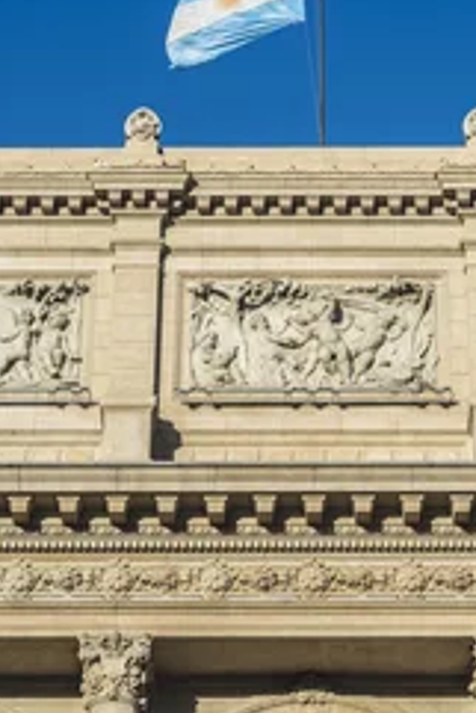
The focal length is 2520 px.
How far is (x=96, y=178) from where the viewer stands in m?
33.4

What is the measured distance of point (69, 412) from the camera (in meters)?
32.0

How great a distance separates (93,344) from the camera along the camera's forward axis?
1284 inches

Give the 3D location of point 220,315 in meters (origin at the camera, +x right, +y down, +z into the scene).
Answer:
(-0.23, -0.54, 32.80)

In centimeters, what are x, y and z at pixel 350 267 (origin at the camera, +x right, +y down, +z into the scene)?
(148, -116, 3314)

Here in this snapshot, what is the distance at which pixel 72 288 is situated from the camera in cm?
3306

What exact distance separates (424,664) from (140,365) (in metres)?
5.39

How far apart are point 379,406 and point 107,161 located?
5.00m

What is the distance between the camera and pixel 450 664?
29.9 meters

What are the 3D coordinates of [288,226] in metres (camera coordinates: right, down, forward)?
(0.67, -1.72, 33.48)

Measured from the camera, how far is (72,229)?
110 feet

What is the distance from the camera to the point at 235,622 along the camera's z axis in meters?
29.4

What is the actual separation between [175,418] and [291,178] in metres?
3.76

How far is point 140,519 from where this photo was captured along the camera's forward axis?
29.9m

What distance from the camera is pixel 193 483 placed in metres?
29.7

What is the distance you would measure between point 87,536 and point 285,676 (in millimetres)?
2954

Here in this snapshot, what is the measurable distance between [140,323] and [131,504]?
341 cm

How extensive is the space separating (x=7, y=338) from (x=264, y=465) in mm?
4772
